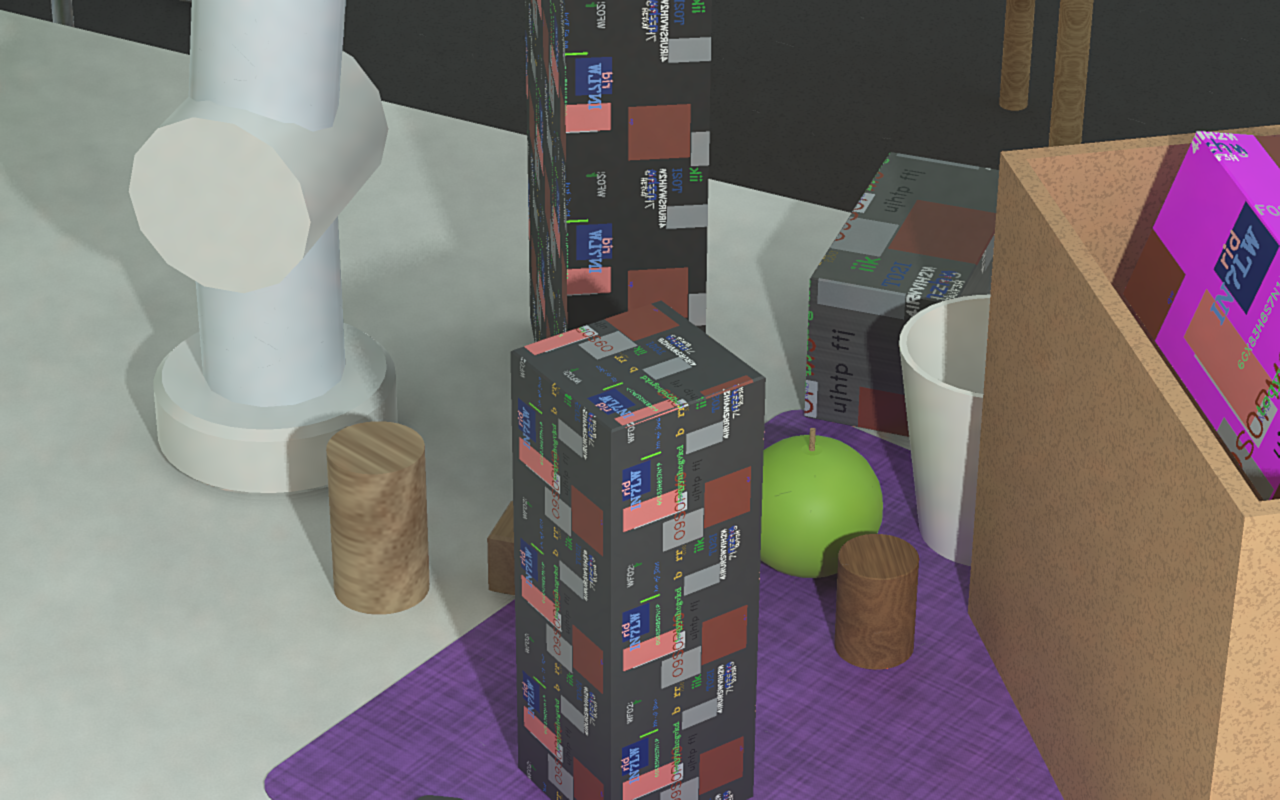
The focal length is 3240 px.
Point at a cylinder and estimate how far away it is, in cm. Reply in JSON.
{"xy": [378, 517], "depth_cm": 134.9}
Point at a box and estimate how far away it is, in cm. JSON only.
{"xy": [637, 560], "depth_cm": 117.2}
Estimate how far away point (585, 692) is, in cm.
121.4
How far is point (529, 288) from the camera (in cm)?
157.5
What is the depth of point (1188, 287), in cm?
122.0
